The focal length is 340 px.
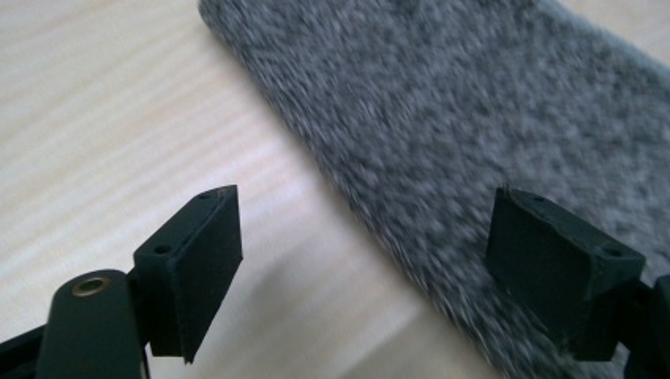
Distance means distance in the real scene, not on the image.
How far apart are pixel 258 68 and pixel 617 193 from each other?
0.14m

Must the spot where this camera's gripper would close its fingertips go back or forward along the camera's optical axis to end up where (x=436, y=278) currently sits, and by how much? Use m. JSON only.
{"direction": "back", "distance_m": 0.020}

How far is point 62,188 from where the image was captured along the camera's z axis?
13.2cm

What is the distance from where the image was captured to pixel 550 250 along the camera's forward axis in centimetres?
7.4

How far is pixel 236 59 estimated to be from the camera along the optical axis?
0.16 metres

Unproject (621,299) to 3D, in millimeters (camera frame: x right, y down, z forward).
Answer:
(54, 21, 64)

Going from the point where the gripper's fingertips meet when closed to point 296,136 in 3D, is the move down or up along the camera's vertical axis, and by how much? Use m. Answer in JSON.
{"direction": "up", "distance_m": 0.029}

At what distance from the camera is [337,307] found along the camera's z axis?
0.362 feet

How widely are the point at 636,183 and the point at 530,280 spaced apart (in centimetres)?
6.2

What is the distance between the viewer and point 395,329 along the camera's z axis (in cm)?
10.7

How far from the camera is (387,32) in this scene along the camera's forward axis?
6.32 inches

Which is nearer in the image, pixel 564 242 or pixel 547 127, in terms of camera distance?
pixel 564 242

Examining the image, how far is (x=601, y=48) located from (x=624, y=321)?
0.14 meters

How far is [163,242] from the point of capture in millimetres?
68

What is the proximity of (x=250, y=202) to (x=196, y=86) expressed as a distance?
6.6 cm

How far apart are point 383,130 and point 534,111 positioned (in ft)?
0.20

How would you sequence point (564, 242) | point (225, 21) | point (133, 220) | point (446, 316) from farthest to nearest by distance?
point (225, 21) > point (133, 220) > point (446, 316) > point (564, 242)

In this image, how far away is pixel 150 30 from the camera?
0.567 feet

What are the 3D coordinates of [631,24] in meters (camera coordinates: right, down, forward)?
(0.146, -0.082, 0.168)

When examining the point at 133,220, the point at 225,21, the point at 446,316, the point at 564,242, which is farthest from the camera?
the point at 225,21

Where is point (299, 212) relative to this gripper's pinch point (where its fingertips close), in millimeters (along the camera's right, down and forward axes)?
(-23, 1, 12)

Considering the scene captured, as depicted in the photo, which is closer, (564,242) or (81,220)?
(564,242)

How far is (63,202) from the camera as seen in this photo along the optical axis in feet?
0.42

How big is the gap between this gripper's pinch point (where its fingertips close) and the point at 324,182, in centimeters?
2.4

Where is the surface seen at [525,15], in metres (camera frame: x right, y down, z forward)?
(0.092, -0.085, 0.165)

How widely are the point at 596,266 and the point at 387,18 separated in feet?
0.46
